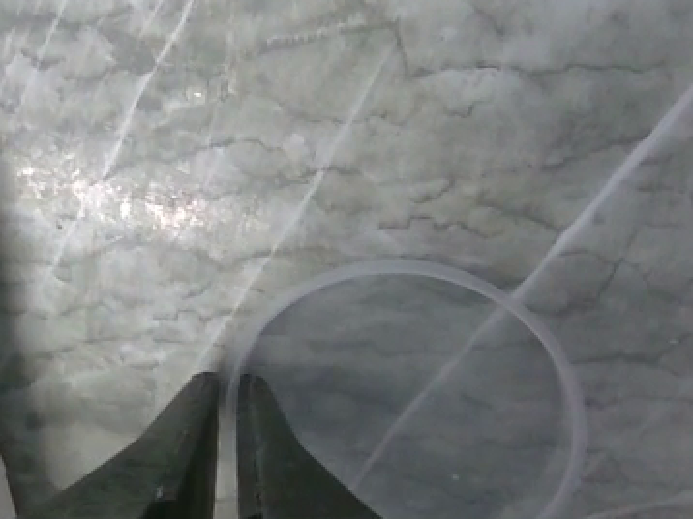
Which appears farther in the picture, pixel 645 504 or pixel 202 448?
pixel 645 504

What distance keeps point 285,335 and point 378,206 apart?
0.031m

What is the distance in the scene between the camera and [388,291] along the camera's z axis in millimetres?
140

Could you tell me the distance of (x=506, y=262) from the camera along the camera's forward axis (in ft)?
0.447

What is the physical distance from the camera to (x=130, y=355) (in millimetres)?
149

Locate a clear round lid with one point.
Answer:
[434, 401]

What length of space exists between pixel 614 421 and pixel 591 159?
49 mm

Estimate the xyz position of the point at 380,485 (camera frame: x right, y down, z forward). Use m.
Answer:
(0.007, 0.046, 0.153)

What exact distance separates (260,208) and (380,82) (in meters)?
0.030

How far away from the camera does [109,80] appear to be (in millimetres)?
132

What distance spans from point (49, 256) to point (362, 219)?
62 millimetres

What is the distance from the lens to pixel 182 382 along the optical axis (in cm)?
15.0

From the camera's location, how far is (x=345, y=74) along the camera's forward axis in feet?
0.421

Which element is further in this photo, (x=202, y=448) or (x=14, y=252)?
(x=14, y=252)

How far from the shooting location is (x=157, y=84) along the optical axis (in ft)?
0.431

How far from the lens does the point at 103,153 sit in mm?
136

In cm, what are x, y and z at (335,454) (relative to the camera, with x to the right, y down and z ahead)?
(-0.2, 3.9, 15.2)
